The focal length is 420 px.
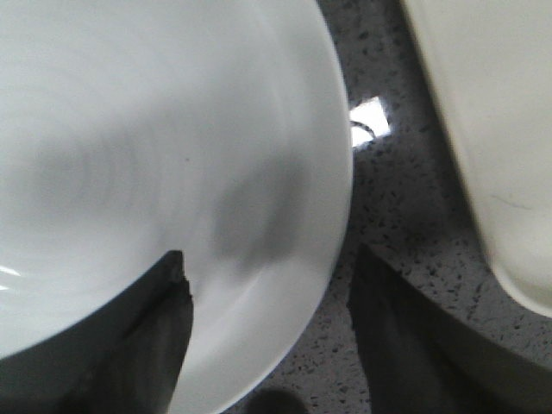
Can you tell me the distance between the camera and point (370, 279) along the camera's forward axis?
0.360 feet

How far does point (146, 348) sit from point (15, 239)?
7.4 centimetres

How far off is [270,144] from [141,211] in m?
0.045

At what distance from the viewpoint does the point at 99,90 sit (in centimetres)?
12.1

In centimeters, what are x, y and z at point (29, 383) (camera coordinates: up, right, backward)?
(-2.8, -3.6, -6.1)

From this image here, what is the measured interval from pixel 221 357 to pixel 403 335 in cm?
7.1

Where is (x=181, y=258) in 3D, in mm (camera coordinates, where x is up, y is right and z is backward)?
(-19, -25, -113)

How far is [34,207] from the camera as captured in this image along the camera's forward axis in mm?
130

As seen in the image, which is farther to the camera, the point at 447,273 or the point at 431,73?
the point at 447,273

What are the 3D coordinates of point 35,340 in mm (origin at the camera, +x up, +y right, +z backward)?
(-50, -80, -141)

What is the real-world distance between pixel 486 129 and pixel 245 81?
0.241 feet

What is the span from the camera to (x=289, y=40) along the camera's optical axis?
120 mm

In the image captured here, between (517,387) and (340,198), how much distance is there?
0.075 m

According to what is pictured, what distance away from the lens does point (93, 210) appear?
0.430ft

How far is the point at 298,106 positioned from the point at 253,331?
7.4 centimetres

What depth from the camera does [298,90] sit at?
12.4 centimetres

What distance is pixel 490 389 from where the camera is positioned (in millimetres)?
63

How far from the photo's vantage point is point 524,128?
128 mm

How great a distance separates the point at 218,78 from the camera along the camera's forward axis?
122 millimetres

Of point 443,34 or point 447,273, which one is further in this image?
point 447,273

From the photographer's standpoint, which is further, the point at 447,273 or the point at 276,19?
the point at 447,273
